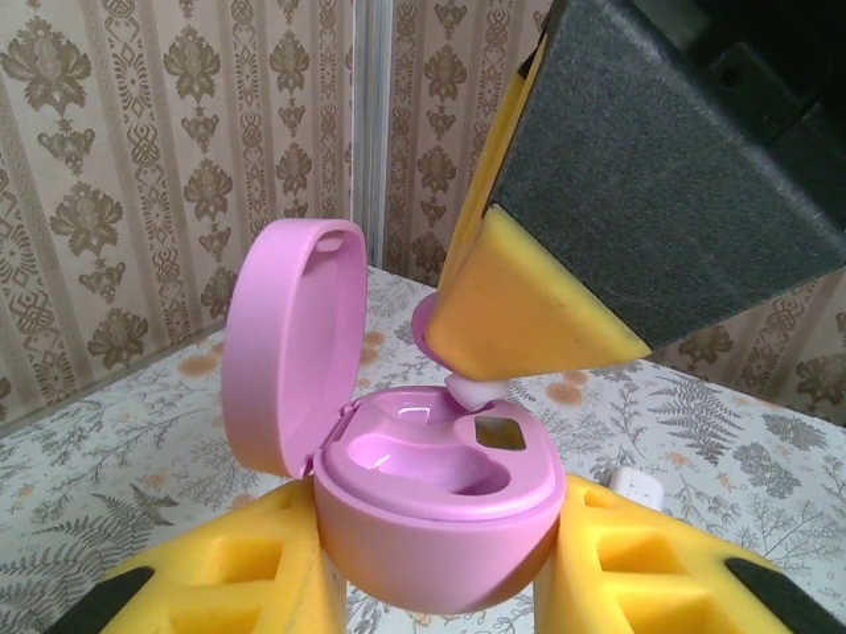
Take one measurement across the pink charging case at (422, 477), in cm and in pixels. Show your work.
Real size ≈ 5.6 cm
Edge pixels: (238, 281), (524, 586)
Size in the image = √((524 - 238)² + (586 - 281)²) = 418 px
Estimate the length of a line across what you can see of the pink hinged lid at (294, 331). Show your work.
Real size ≈ 3.6 cm
Edge pixels: (273, 472), (311, 219)
Size in the image = √((311 - 273)² + (472 - 219)²) = 256 px
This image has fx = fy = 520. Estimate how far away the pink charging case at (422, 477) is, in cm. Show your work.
Depth = focal length · real size / size in the image = 520 · 5.6 / 418 = 7.0 cm
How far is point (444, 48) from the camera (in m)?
0.70
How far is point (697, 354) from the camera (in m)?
0.68
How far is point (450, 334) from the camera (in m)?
0.10
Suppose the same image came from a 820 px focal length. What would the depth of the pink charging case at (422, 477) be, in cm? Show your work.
Depth = focal length · real size / size in the image = 820 · 5.6 / 418 = 11.0 cm
